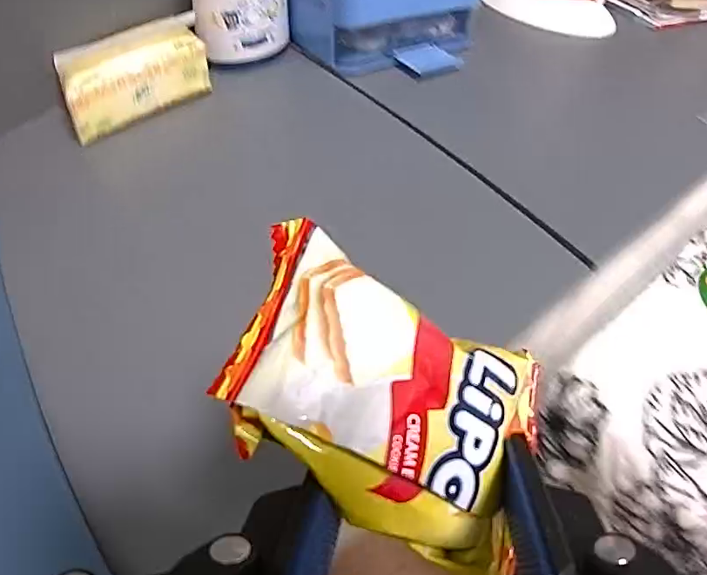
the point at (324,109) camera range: 40.2cm
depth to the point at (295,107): 40.4cm
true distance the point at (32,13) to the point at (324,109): 27.5cm
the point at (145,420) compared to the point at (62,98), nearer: the point at (145,420)
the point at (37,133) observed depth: 39.9cm
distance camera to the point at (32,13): 34.9cm
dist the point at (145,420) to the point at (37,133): 31.1cm
